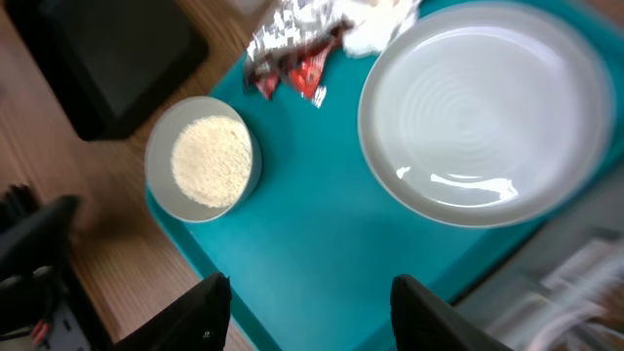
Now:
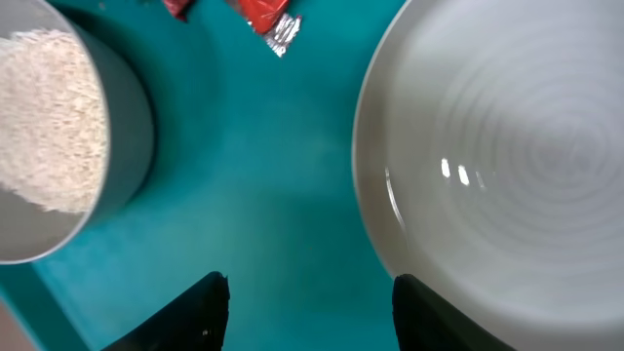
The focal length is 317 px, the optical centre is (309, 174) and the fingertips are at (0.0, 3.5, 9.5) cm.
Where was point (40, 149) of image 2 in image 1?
[207, 174]
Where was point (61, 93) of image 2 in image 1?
[216, 144]
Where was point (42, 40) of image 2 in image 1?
[205, 121]
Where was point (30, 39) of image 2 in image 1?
[201, 122]
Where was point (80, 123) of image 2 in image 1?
[225, 157]
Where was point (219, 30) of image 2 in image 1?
[288, 102]
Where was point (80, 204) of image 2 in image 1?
[226, 200]
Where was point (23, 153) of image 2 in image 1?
[200, 177]
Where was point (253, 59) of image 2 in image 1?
[306, 111]
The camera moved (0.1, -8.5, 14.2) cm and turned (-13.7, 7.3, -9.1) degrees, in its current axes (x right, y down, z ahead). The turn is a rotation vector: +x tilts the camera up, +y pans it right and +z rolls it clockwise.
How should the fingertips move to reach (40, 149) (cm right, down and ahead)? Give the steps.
Same point in image 1: (207, 174)
Lens distortion: small
Corrected for the turn = (207, 174) rotated by (13.7, -7.3, 9.1) degrees = (163, 74)
Parallax in x = 163 - 40 = 123 px
Pixels from centre = 163 - 309 = -146 px
Depth = (focal length * move right - pixels from centre * move ahead) / parallax = (317 * 0.1 - (-146) * 14.2) / 123 = (31.7 - (-2073.2)) / 123 = 2104.9 / 123 = 17.1 cm
Right of the camera: about -14.7 cm
Down from the camera: about -1.3 cm
From the fingertips = (right, down, depth) - fingertips = (-14.7, -1.3, 17.1) - (0.0, 3.5, 9.5) = (-14.7, -4.8, 7.6) cm
Would closing now pinch that exact spot? no
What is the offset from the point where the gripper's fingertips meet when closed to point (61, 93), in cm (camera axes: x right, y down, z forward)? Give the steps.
Same point in image 1: (216, 144)
Lens distortion: small
Corrected for the turn = (216, 144) rotated by (13.7, -7.3, 9.1) degrees = (176, 41)
Parallax in x = 176 - 61 = 115 px
Pixels from centre = 176 - 309 = -133 px
Depth = (focal length * move right - pixels from centre * move ahead) / parallax = (317 * 0.1 - (-133) * 14.2) / 115 = (31.7 - (-1888.6)) / 115 = 1920.3 / 115 = 16.7 cm
Right of the camera = (x - centre x) * depth / focal length = (61 - 309) * 16.7 / 317 = -13.1 cm
Down from the camera = (y - centre y) * depth / focal length = (93 - 174) * 16.7 / 317 = -4.3 cm
From the fingertips = (right, down, depth) - fingertips = (-13.1, -4.3, 16.7) - (0.0, 3.5, 9.5) = (-13.1, -7.8, 7.2) cm
Would closing now pinch that exact spot? no
